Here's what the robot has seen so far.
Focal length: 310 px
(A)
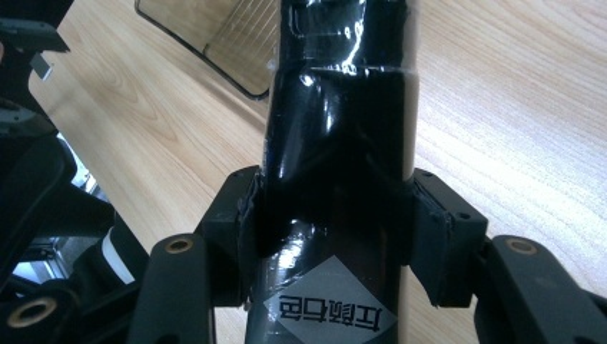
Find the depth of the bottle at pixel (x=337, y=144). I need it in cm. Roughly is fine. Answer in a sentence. The bottle at pixel (x=337, y=144) appears at a camera distance of 8 cm.
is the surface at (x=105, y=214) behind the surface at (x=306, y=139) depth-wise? yes
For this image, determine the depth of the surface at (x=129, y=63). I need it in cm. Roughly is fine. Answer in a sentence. Seen from the camera, the surface at (x=129, y=63) lies at a depth of 35 cm.
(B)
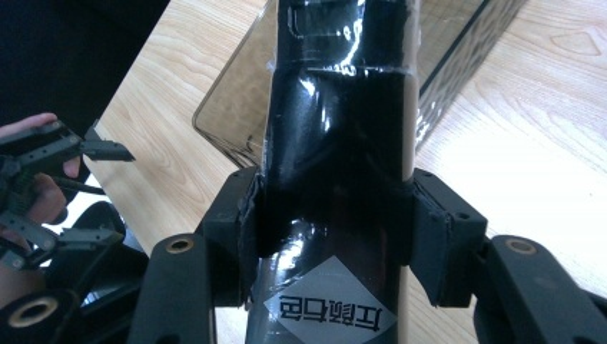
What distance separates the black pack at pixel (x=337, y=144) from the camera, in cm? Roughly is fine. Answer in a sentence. The camera is separated from the black pack at pixel (x=337, y=144) by 8 cm.
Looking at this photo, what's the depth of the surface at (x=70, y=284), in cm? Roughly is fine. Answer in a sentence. The surface at (x=70, y=284) is at a depth of 46 cm.
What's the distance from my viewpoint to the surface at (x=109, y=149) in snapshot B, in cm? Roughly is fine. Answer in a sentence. The z-distance from the camera to the surface at (x=109, y=149) in snapshot B is 27 cm.
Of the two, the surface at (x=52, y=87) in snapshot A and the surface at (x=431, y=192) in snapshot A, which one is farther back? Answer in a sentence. Of the surface at (x=52, y=87) in snapshot A and the surface at (x=431, y=192) in snapshot A, the one farther from the camera is the surface at (x=52, y=87) in snapshot A.
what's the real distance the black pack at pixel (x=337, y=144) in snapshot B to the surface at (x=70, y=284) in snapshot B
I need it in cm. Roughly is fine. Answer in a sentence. Going straight from the black pack at pixel (x=337, y=144) in snapshot B to the surface at (x=70, y=284) in snapshot B covers 54 cm.
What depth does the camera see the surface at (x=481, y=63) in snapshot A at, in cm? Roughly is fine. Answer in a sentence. The range from the camera to the surface at (x=481, y=63) in snapshot A is 20 cm.
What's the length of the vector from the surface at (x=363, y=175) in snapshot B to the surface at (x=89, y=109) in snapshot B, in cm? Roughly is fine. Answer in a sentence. The surface at (x=89, y=109) in snapshot B lies at a distance from the surface at (x=363, y=175) in snapshot B of about 133 cm.
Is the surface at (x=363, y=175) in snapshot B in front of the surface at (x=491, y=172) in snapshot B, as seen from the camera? yes
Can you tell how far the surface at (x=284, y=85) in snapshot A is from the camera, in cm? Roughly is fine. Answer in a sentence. The distance between the camera and the surface at (x=284, y=85) in snapshot A comes out to 8 cm.
